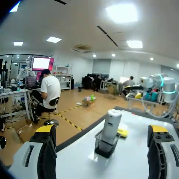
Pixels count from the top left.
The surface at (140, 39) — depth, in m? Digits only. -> 2.00
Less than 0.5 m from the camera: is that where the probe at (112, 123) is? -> yes
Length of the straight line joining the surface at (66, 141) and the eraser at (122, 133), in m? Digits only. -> 0.29
